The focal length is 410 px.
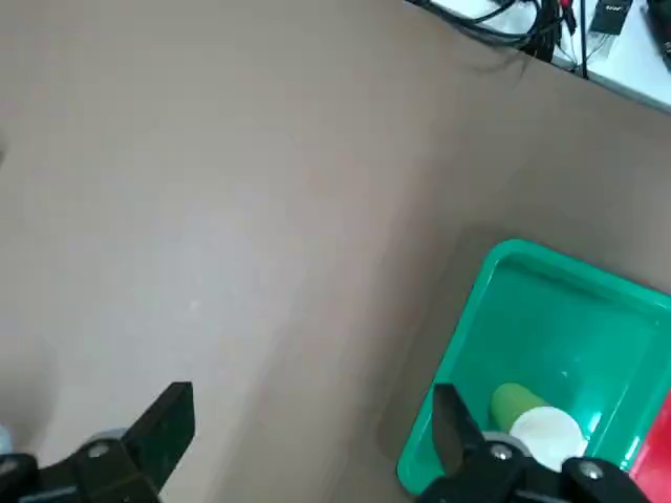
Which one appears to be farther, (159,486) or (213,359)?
(213,359)

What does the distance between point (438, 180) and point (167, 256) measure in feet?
1.114

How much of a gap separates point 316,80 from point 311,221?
0.165 metres

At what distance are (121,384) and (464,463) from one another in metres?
0.528

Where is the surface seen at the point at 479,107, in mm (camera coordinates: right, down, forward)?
(166, -176, 473)

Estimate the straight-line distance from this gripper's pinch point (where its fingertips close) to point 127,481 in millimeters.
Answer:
84

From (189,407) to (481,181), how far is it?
1.419ft

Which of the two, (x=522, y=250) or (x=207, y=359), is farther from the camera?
(x=207, y=359)

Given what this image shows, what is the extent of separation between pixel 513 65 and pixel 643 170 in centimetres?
20.0

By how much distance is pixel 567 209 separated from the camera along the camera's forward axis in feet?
1.590

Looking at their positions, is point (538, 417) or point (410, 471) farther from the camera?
point (410, 471)

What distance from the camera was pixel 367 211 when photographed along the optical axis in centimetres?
48.7

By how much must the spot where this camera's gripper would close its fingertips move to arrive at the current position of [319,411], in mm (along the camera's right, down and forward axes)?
(-15, 144, 357)

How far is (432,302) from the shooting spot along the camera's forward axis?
0.498m

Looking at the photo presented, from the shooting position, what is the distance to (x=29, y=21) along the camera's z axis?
46.7 centimetres

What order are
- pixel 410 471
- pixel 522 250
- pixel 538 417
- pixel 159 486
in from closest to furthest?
pixel 159 486 < pixel 538 417 < pixel 522 250 < pixel 410 471

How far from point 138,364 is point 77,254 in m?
0.156

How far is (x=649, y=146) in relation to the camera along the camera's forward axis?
18.75 inches

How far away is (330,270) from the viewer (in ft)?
1.623

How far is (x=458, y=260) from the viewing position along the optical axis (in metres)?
0.492

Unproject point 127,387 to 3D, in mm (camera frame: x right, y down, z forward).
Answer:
(-266, 165, 511)

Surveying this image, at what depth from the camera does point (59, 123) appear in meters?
0.479

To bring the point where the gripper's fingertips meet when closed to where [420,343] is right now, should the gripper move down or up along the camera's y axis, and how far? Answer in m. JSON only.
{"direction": "down", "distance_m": 0.056}

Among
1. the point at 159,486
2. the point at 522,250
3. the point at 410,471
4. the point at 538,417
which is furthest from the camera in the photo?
the point at 410,471

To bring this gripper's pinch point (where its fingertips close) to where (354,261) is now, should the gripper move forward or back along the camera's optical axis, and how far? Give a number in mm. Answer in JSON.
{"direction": "forward", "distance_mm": 337}

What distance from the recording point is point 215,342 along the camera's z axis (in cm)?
50.5

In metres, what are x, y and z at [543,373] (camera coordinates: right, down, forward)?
(0.259, 0.146, 0.507)
